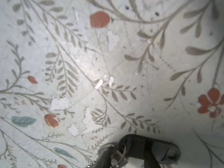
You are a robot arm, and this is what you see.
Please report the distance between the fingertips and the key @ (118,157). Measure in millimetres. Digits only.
6
